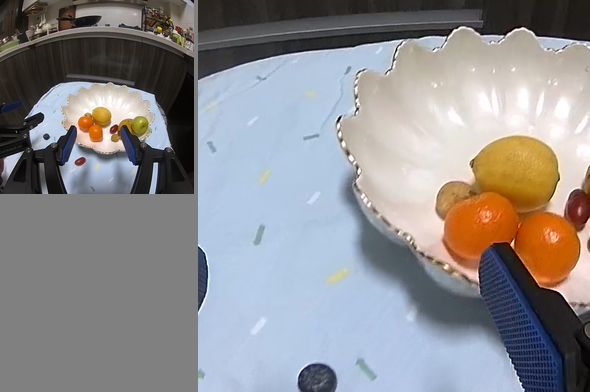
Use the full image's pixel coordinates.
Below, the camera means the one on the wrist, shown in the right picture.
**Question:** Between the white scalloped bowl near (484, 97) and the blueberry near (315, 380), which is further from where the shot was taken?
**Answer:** the white scalloped bowl

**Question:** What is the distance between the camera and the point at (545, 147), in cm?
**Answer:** approx. 27.6 centimetres

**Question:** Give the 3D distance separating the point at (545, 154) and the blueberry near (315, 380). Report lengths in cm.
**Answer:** approx. 20.1 centimetres

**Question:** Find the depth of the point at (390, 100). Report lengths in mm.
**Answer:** approx. 328 millimetres

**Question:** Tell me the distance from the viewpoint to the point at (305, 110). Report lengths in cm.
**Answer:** approx. 37.9 centimetres

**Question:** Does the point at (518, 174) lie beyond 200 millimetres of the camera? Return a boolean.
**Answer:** true

